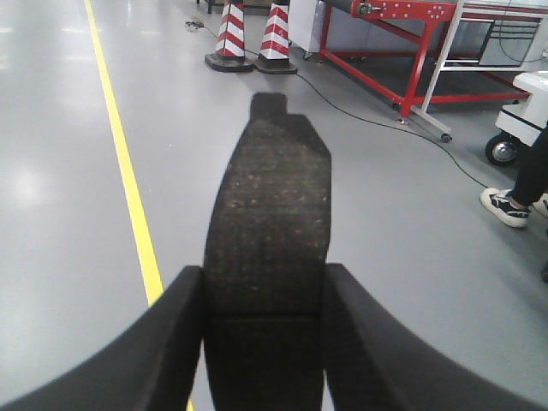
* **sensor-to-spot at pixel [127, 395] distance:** 0.07 meters
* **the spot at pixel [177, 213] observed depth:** 1.81 meters
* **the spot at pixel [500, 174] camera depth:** 2.50 meters
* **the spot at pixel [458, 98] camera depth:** 3.11 meters
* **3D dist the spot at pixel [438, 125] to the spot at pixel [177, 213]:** 1.95 meters
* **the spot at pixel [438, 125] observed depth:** 2.86 meters
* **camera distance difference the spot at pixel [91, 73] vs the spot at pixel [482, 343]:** 1.67 meters
